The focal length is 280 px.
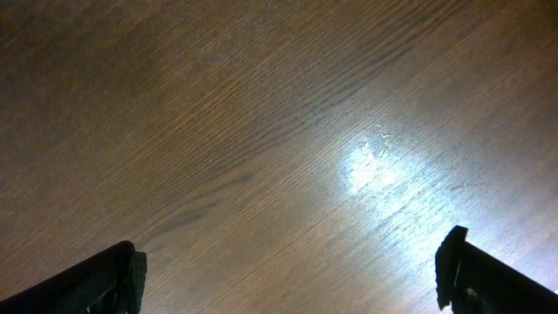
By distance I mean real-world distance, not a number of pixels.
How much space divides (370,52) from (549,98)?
0.200 m

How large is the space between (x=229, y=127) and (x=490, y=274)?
0.183 m

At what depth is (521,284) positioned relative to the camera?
2.50 inches

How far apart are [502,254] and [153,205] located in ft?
1.233

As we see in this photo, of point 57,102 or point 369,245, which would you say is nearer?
point 57,102

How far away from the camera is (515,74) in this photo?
0.261 meters

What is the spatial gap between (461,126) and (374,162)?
9.3cm

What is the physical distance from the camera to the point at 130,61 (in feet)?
0.644

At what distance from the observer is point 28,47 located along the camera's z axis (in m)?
0.183

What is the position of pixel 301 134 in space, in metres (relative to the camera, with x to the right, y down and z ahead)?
(0.020, -0.018, 0.234)

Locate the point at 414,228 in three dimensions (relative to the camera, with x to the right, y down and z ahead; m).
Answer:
(0.139, 0.074, 0.284)

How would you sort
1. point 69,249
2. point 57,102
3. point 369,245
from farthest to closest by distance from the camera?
1. point 369,245
2. point 69,249
3. point 57,102

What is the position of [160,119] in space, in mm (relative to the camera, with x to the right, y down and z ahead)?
(-86, -27, 210)

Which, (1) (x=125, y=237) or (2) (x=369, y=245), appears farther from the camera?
(2) (x=369, y=245)

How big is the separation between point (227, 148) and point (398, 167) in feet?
0.513

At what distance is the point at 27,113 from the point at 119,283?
0.181m

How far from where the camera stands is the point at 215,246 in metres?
0.245

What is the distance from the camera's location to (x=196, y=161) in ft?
0.732

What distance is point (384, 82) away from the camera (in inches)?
9.35

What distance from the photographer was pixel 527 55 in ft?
0.849

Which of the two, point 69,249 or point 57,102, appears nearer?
point 57,102

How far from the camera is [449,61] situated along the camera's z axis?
24.5cm

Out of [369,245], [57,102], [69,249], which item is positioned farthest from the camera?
[369,245]
